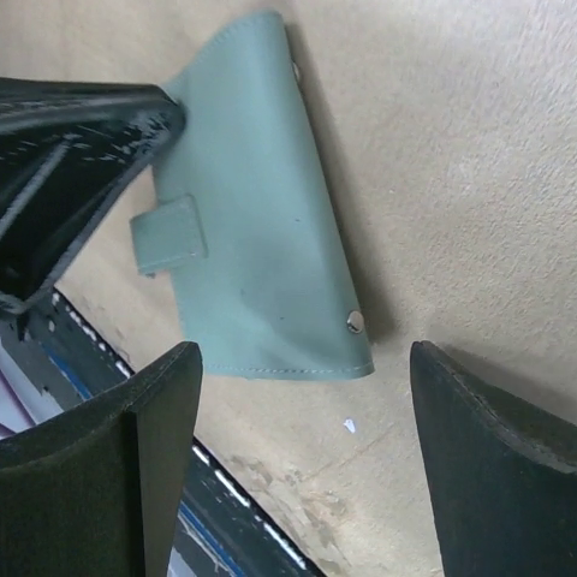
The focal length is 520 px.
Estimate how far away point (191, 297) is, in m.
0.185
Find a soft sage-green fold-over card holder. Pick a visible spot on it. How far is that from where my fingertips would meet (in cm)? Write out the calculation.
Where the fingertips would meet: at (304, 350), depth ≈ 15.0 cm
Soft sage-green fold-over card holder: at (238, 233), depth ≈ 16.3 cm
Forward = object depth − fingertip depth = 16.3 − 15.0 = 1.3 cm
Right of the fingertips ≈ -2.1 cm
Down from the fingertips ≈ -3.5 cm
Total distance = √(forward² + right² + down²) = √(1.3² + (-2.1)² + (-3.5)²) = 4.3 cm
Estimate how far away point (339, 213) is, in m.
0.160
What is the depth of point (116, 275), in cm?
27.4
